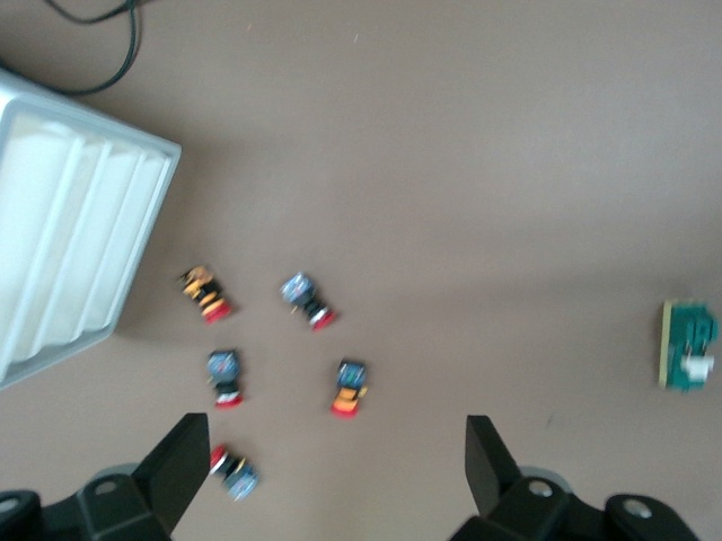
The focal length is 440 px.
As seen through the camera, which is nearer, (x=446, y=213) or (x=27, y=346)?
(x=27, y=346)

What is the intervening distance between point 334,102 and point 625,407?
1.990 feet

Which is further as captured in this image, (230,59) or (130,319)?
(130,319)

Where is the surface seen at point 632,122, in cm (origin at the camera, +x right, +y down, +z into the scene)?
(36.0, -20.6, 58.3)

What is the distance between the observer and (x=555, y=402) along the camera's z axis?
641 millimetres

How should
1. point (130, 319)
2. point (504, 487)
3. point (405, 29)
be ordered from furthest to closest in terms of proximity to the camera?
point (130, 319) → point (405, 29) → point (504, 487)

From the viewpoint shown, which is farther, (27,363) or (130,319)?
(130,319)

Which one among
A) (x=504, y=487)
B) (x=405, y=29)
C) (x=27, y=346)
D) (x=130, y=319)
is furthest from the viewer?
(x=130, y=319)

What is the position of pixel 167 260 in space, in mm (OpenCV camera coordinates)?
(-276, -20, 610)

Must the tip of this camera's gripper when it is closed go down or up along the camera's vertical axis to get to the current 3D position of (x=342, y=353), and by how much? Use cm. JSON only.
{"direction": "down", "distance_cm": 5.0}

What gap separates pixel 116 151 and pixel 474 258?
455 millimetres

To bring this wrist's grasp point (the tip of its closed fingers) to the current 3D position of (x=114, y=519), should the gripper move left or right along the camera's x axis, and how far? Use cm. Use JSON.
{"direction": "left", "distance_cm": 4.4}

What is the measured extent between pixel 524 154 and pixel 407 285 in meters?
0.237

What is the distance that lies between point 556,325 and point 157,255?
1.884ft

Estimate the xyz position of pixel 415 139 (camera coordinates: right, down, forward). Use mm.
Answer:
(69, -183, 586)

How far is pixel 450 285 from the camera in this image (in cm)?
61.5

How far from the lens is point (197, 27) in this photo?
1.853ft

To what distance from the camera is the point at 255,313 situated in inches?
24.46

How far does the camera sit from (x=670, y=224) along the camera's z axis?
1.980ft

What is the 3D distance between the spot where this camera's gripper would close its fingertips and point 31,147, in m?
0.350

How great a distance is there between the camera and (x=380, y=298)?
24.32 inches

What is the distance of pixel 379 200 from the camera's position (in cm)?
59.8

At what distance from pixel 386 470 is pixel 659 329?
44.9 cm

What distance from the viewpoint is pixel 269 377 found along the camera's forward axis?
2.083 ft

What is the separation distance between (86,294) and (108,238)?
0.075 metres

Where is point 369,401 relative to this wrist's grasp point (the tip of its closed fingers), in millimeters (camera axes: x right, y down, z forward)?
(18, 123, 476)

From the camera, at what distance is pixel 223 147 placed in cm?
58.7
